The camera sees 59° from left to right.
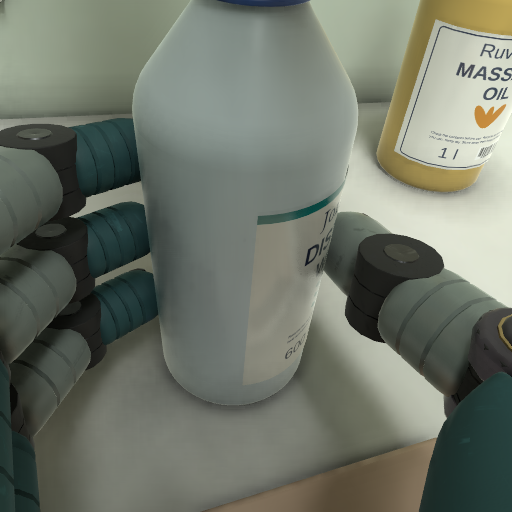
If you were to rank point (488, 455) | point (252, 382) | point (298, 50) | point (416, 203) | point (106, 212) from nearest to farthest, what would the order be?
point (488, 455), point (298, 50), point (106, 212), point (252, 382), point (416, 203)

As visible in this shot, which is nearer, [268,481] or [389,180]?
[268,481]

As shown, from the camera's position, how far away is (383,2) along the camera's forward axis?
423 mm

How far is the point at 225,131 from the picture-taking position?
0.122 metres

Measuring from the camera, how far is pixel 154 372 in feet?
0.772

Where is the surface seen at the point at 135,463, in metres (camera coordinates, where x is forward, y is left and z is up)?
(0.202, 0.054, -0.093)

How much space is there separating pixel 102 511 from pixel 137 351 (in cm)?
7.9

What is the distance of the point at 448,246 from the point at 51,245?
26.9 cm

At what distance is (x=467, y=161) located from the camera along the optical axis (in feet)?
1.150

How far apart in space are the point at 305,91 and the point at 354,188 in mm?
255

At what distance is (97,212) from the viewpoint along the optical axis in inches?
7.30

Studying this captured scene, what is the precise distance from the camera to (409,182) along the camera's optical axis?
37.4 cm

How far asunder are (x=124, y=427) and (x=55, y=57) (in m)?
0.329

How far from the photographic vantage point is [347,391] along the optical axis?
0.235 metres

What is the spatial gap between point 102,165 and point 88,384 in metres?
0.124

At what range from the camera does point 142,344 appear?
0.247 meters

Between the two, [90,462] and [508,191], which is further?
[508,191]

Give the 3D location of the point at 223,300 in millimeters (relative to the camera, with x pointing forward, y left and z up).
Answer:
(166, 12, -16)

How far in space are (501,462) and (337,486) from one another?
4.34 inches

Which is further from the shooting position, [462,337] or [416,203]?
[416,203]

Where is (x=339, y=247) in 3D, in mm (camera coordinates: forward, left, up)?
(182, -34, 3)

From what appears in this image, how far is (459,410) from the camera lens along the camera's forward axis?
115 mm

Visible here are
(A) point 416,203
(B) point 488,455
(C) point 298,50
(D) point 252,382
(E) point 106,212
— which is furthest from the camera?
(A) point 416,203
